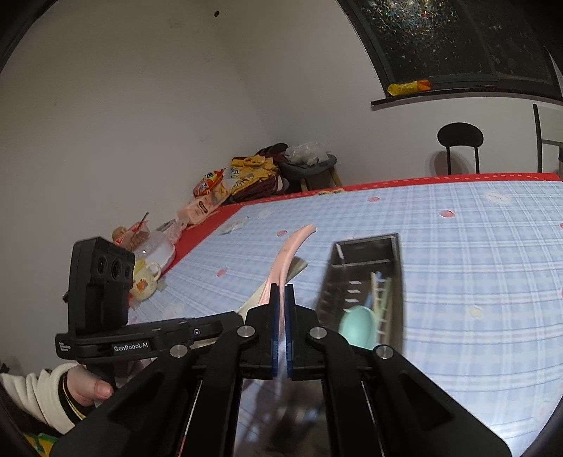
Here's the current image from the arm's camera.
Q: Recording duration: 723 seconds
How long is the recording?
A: 723 seconds
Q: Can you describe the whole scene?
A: A black gripper reaches over a large surface covered with a pale checked cloth, where a dark tray holds some utensils. Assorted items are gathered along the left side, and there are seats near the plain walls. A dark window is set high in the back wall.
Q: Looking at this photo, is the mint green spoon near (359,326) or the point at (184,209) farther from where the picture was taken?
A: The point at (184,209)
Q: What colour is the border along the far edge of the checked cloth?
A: The border is red.
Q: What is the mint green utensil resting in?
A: It is resting in the dark rectangular tray.
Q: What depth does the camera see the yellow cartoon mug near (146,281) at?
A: 48.2 cm
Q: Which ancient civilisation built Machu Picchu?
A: The Inca civilisation built Machu Picchu.
